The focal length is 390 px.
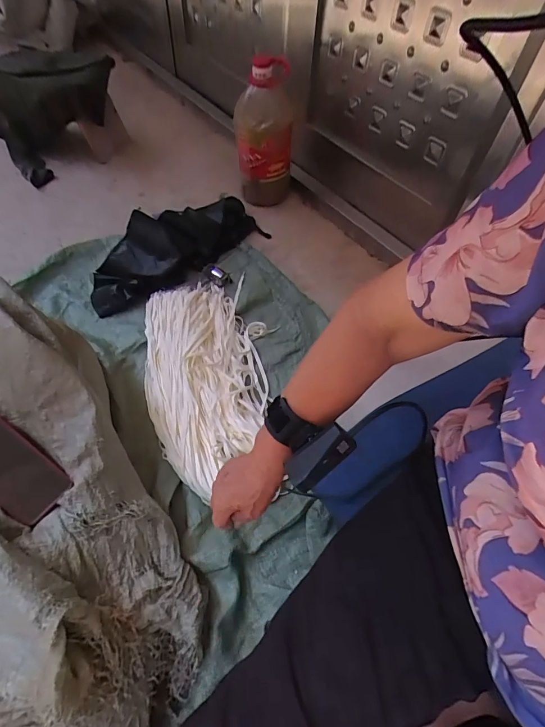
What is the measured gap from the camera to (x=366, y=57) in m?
0.884

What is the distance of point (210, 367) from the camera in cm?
80.8

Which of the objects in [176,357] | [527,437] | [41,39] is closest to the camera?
[527,437]

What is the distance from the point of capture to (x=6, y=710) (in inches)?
16.41

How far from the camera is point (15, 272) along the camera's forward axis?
1133 mm

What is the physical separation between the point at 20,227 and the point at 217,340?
2.313 ft

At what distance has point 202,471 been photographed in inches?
27.45

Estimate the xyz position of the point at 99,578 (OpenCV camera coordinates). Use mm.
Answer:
(-237, 294, 531)

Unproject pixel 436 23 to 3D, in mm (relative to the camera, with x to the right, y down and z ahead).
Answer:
(307, -635, 723)

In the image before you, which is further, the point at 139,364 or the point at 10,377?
the point at 139,364

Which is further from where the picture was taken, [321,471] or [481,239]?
[321,471]

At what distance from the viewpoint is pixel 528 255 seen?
0.716 ft

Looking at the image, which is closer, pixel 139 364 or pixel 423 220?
pixel 139 364

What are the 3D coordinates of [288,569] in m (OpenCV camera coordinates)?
(0.027, 0.345, 0.649)

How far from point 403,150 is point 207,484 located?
34.89 inches

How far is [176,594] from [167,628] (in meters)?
0.042

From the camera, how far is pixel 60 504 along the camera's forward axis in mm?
560

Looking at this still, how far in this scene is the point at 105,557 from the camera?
54.4 cm

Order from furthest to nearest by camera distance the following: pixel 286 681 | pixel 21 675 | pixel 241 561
1. pixel 241 561
2. pixel 21 675
3. pixel 286 681

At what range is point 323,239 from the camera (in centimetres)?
116.1

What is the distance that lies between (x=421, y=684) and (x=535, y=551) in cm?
15.1

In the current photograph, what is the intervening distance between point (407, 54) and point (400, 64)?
29mm

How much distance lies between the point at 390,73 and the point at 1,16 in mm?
1675
